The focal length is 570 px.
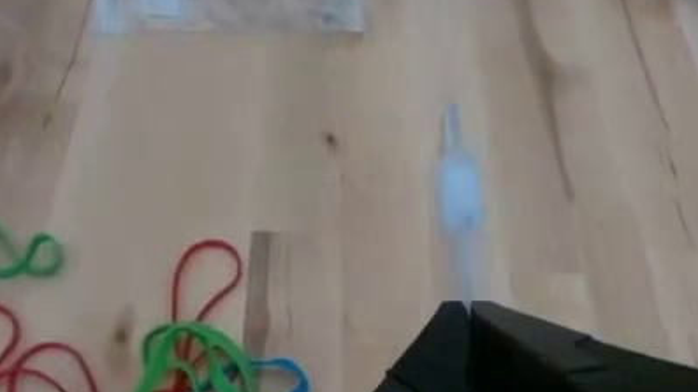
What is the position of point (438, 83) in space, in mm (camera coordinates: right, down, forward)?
(56, -69, 352)

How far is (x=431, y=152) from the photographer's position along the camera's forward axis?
1.061 ft

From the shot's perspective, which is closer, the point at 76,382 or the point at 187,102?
the point at 76,382

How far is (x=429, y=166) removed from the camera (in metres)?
0.318

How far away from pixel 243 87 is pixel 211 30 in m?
0.045

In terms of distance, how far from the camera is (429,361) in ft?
0.249

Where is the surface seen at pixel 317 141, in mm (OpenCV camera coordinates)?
(-16, -29, 316)

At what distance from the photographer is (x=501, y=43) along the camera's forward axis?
379mm

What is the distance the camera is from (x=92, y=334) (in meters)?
0.249

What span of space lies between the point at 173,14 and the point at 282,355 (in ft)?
0.693

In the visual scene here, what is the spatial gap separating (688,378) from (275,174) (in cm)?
25.7

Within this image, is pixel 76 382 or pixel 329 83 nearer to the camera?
pixel 76 382

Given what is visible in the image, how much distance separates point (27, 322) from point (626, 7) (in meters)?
0.434

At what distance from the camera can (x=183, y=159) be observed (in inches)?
11.79

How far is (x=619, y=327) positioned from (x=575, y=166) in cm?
10.2

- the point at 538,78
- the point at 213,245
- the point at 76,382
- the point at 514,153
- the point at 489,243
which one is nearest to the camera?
the point at 76,382

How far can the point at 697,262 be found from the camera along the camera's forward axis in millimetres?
311

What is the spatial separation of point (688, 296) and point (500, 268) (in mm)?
112

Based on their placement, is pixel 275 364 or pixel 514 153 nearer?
pixel 275 364

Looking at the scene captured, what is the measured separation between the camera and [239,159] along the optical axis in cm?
30.4

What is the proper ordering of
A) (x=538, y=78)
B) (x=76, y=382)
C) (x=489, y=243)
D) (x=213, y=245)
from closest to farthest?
(x=76, y=382)
(x=213, y=245)
(x=489, y=243)
(x=538, y=78)

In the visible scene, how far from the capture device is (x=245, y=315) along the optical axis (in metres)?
0.261

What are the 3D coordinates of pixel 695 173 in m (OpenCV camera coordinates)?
(0.223, -0.015, 0.346)
